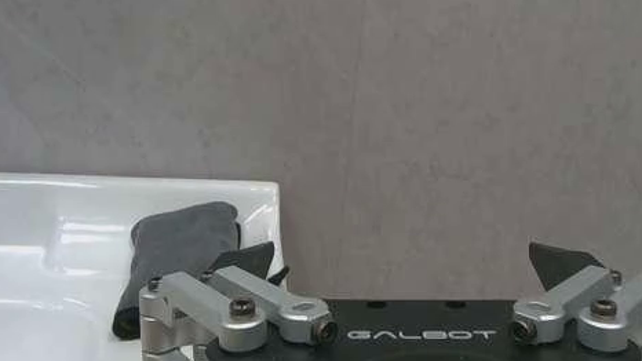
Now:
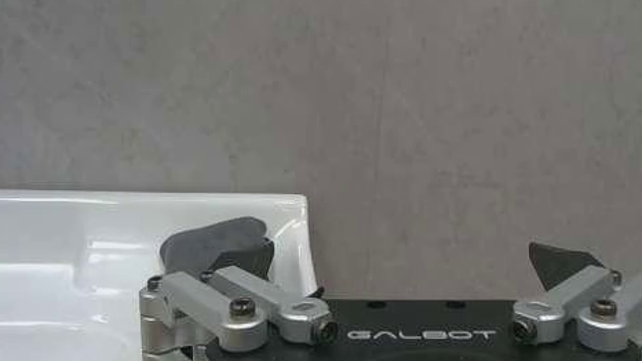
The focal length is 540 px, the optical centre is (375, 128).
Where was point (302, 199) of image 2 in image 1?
[274, 185]
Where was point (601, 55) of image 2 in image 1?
[570, 51]
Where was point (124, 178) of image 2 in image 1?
[98, 162]
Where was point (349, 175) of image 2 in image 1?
[321, 164]
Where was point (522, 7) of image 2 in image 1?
[493, 2]
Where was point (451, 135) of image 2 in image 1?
[422, 127]
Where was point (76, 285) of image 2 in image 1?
[47, 266]
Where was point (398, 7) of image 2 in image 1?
out of view
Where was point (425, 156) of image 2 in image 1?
[396, 147]
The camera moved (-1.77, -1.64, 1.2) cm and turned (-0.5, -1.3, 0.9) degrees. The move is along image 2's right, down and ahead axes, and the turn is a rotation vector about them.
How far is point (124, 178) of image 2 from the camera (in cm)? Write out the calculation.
In image 1: (98, 162)
Lens distortion: small
With the camera's turn undone = (98, 162) rotated by (0.5, 1.3, -0.9) degrees = (114, 161)
Parallax in y = 161 - 178 = -17 px
Pixels from centre = 161 - 128 = 33 px
Depth = (focal length * move down - pixels from centre * move ahead) / parallax = (540 * (-1.64) - 33 * 1.2) / (-17) = (-885.6 - 39.6) / (-17) = -925.2 / (-17) = 54.4 cm
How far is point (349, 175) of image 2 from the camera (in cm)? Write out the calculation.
In image 1: (321, 164)
Lens distortion: small
With the camera's turn undone = (321, 164) rotated by (0.5, 1.3, -0.9) degrees = (334, 160)
Parallax in x = 334 - 349 = -15 px
Pixels from centre = 334 - 375 = -41 px
Depth = (focal length * move right - pixels from centre * move ahead) / parallax = (540 * (-1.77) - (-41) * 1.2) / (-15) = (-955.8 - (-49.2)) / (-15) = -906.6 / (-15) = 60.4 cm
